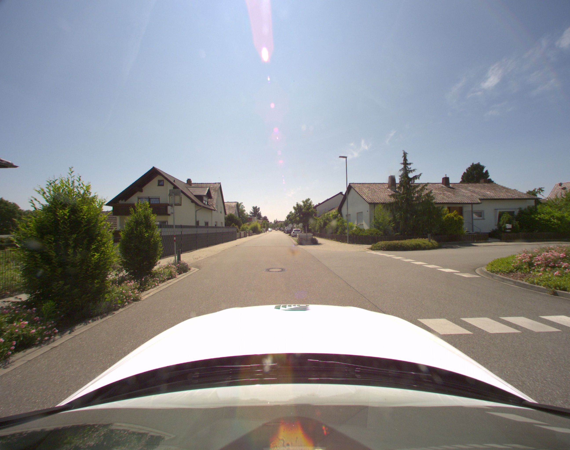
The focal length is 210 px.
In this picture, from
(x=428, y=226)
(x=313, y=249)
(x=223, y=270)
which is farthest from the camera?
(x=428, y=226)

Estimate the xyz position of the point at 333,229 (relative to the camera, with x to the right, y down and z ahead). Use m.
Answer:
(5.42, 0.75, 26.02)

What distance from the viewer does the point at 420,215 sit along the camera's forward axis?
61.2 feet

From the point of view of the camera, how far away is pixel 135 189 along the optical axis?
23.5 meters

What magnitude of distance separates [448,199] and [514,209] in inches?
319

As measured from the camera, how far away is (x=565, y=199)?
97.1 feet

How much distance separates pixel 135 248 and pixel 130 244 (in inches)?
6.8

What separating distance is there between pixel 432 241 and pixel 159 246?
17221mm

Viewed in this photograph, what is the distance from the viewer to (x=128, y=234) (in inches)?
248

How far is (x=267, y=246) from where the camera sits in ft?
66.8

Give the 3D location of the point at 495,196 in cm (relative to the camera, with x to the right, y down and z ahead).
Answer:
(2226, -288, 2297)

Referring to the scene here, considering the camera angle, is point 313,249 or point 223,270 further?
point 313,249

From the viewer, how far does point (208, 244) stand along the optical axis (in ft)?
63.4

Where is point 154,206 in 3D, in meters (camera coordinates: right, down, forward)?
(-14.58, -1.81, 23.05)

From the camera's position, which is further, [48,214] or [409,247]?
[409,247]

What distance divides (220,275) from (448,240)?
19564 mm

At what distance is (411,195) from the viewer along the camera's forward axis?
59.9 ft

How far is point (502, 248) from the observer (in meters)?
14.8

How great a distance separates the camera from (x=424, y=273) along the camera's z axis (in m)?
7.26

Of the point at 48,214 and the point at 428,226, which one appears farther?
the point at 428,226

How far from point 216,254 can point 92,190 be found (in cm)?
1072

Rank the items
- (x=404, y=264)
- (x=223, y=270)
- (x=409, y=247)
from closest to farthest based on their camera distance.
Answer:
(x=223, y=270) < (x=404, y=264) < (x=409, y=247)

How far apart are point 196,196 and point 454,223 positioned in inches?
1085
